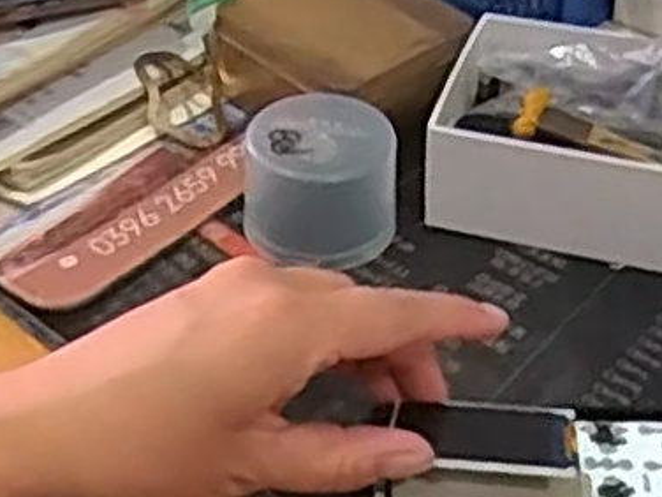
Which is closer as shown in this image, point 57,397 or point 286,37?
point 57,397

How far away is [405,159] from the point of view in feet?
1.728

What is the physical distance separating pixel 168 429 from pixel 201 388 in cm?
1.5

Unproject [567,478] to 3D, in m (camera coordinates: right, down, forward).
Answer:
(0.074, 0.072, 0.375)

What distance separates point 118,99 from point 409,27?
0.462 feet

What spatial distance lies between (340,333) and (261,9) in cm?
25.6

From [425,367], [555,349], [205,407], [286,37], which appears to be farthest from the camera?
[286,37]

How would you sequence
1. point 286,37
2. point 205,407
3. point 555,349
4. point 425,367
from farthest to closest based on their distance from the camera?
point 286,37
point 555,349
point 425,367
point 205,407

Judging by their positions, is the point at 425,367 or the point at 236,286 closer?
the point at 236,286

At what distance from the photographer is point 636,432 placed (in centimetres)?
40.0

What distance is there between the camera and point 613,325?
459 mm

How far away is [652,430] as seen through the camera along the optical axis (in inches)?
15.75

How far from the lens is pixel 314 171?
1.542 feet

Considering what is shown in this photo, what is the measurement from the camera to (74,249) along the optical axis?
490mm

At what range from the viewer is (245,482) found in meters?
0.355

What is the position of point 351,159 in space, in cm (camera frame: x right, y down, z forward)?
(0.8, -3.5, 46.7)

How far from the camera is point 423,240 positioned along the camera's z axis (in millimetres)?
507

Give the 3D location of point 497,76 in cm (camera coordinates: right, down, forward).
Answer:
(7.3, -7.6, 51.7)

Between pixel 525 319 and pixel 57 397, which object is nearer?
pixel 57 397

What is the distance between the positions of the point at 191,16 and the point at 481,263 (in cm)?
19.9

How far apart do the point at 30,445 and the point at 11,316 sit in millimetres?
155

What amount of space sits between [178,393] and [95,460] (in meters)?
0.030

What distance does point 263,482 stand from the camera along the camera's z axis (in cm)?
35.7
